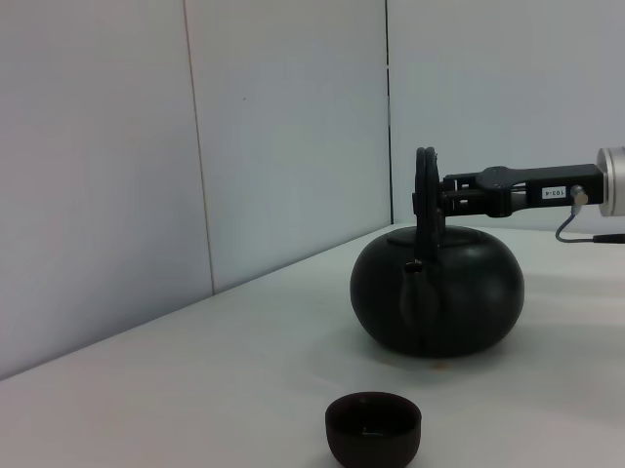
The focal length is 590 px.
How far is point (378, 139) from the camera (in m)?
0.925
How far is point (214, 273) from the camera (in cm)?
67.3
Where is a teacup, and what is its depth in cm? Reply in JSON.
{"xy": [373, 427], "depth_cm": 34.6}
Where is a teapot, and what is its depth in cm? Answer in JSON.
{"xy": [437, 292], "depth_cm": 41.5}
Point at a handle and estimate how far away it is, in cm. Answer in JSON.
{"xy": [424, 185], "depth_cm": 43.0}
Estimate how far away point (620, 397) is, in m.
0.379
